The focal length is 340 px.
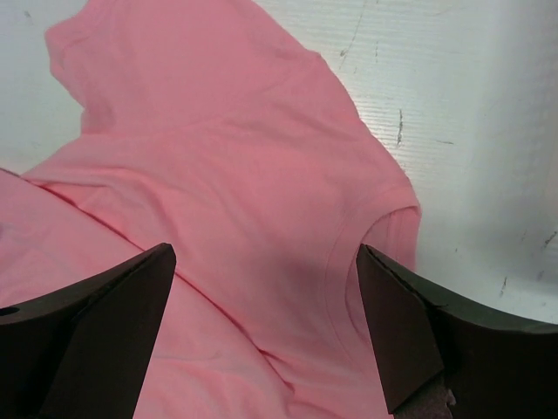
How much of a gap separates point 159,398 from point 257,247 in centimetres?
16.2

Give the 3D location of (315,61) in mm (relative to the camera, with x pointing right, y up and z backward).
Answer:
(26, 110, -245)

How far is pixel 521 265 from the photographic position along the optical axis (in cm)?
23.7

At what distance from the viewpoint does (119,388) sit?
100 millimetres

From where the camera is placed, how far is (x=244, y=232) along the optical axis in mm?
266

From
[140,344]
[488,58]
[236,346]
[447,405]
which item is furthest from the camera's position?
[236,346]

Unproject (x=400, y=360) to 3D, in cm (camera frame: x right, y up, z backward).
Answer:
(3.5, -4.2, -9.9)

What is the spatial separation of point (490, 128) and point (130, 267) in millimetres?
241

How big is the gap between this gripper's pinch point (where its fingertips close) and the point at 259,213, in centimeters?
11.5

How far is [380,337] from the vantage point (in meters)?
0.118

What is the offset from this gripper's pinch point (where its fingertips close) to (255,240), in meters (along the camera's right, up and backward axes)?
(-0.012, -0.003, -0.116)

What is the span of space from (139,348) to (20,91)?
29.0 centimetres

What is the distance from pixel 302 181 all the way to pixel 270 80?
77 millimetres

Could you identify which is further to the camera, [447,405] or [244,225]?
[244,225]

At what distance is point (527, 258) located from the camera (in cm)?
23.6

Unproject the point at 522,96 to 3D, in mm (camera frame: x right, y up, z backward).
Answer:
(163, 79, -226)

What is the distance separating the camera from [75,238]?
11.42 inches

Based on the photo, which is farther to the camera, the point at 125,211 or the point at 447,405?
the point at 125,211

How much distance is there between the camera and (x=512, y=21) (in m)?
0.223

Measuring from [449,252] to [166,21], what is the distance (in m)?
0.274

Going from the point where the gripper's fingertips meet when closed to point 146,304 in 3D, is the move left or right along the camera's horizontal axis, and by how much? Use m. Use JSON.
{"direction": "left", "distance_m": 0.040}

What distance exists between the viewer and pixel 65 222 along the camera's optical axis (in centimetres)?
29.0

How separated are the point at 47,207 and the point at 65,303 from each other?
259mm

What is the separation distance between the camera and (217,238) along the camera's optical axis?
10.64 inches

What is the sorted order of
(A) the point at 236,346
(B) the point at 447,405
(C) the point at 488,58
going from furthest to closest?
(A) the point at 236,346 > (C) the point at 488,58 > (B) the point at 447,405

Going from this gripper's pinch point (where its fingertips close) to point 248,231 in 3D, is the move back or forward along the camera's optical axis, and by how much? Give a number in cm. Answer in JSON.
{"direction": "forward", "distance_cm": 11.6}

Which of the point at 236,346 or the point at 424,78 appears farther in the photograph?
the point at 236,346
